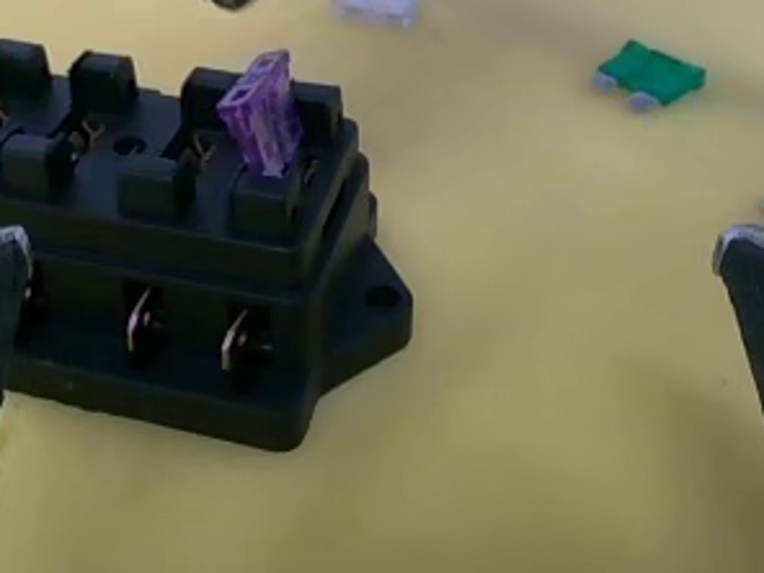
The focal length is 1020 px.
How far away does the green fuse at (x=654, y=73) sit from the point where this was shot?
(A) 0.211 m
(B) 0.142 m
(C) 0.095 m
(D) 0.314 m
A
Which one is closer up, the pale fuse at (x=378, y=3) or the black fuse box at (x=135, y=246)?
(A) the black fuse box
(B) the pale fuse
A
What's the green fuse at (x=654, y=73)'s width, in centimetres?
1.8 cm
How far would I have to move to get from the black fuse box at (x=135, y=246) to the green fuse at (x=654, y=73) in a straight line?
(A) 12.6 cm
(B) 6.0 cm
A
